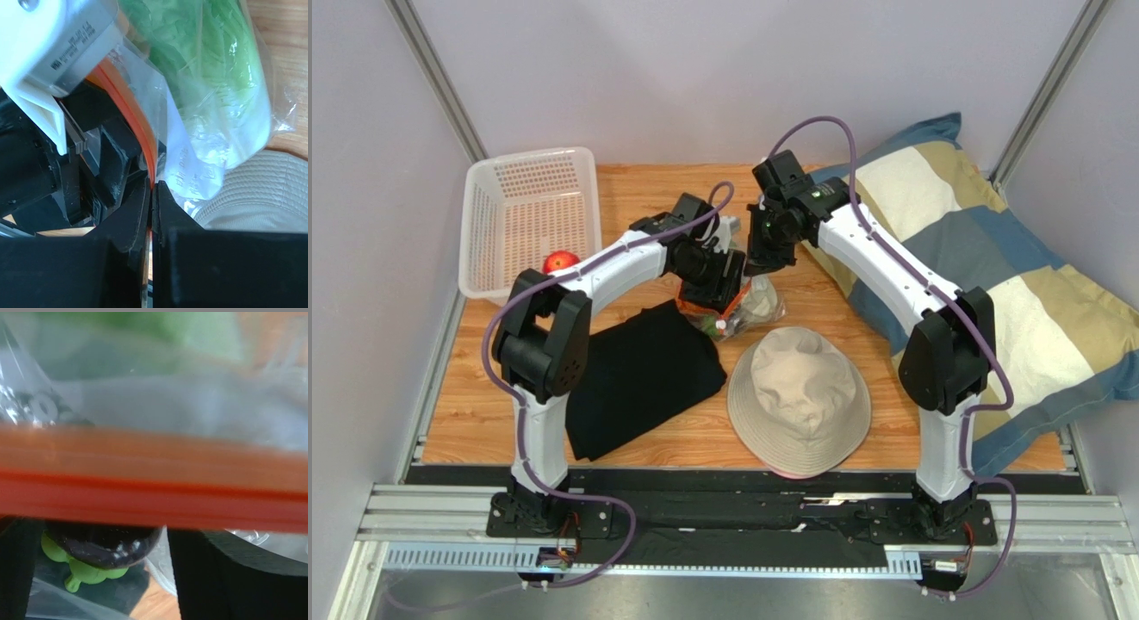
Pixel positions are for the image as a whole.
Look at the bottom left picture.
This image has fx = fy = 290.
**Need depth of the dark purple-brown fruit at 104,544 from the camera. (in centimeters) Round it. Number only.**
10

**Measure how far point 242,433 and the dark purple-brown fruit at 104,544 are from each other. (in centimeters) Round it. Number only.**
21

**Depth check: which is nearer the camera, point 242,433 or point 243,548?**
point 243,548

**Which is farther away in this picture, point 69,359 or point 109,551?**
point 69,359

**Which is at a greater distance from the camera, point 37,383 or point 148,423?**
point 148,423

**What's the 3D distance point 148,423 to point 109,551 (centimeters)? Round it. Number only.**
14

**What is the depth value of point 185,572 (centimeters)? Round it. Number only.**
11

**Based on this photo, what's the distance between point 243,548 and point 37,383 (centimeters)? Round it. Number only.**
15

